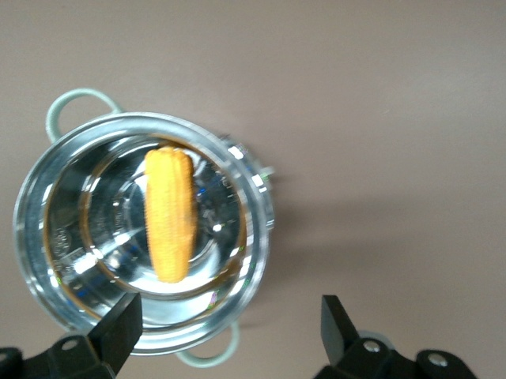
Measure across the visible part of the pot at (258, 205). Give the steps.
Actual span ≈ 22.7 cm
Edges: (21, 187), (263, 275)
Span in pixels = √((263 - 21)² + (275 - 187)²) = 258 px
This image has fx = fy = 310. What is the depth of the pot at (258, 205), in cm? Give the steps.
Distance from the camera = focal length × actual span / span in pixels = 310 × 22.7 / 258 = 27.3 cm
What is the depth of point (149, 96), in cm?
40.9
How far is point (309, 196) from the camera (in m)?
0.431
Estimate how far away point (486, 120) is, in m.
0.429
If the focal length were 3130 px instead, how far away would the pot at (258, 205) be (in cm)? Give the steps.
Distance from the camera = focal length × actual span / span in pixels = 3130 × 22.7 / 258 = 275.4 cm
